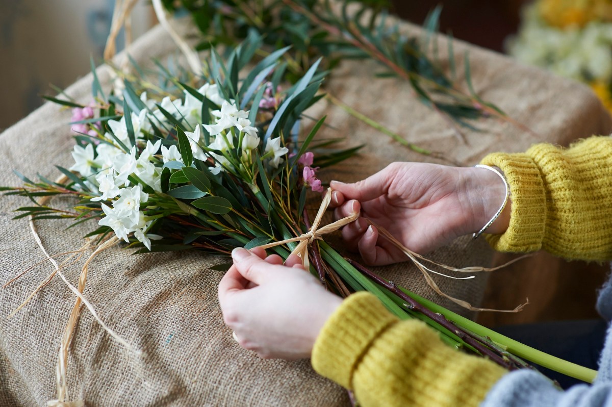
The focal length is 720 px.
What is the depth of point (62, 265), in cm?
66.2
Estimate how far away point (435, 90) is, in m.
0.944
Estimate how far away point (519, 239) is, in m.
0.690
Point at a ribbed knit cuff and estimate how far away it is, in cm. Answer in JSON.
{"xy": [349, 336], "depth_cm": 55.8}
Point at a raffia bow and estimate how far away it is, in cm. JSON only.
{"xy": [385, 233], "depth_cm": 69.5}
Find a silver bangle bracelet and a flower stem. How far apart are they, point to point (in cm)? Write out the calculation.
Silver bangle bracelet: pixel (502, 204), depth ≈ 70.1 cm
Flower stem: pixel (513, 344), depth ≈ 63.0 cm
Offset across the image ≈ 12.2 cm
Depth offset = 70.1 - 63.0 = 7.1 cm
Distance = sqrt(offset across the image^2 + depth offset^2) = sqrt(12.2^2 + 7.1^2) = 14.1 cm
